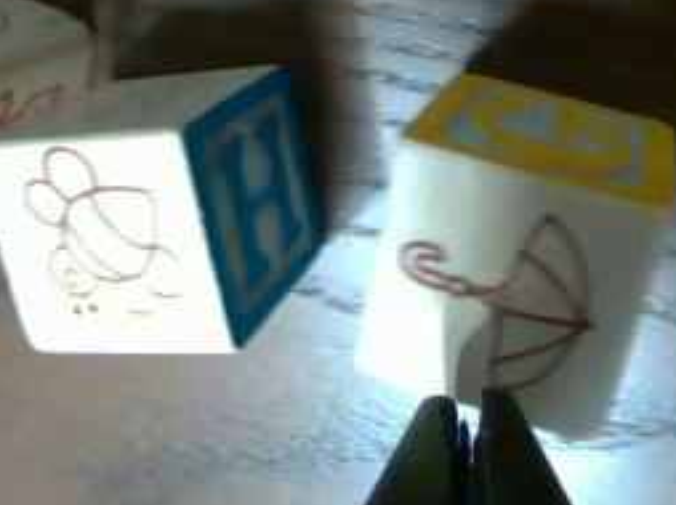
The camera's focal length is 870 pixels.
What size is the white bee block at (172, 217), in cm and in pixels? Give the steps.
Actual size ≈ 4.1 cm
Endpoints: (1, 257), (309, 186)
Size in pixels = √((309 − 1)² + (257 − 186)²) = 316 px
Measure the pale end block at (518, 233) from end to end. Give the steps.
Actual size ≈ 3.9 cm
Endpoints: (471, 402), (558, 96)
Size in pixels = √((558 − 471)² + (402 − 96)²) = 318 px
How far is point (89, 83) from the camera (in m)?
0.13
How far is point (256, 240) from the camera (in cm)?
11.2
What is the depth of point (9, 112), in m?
0.12
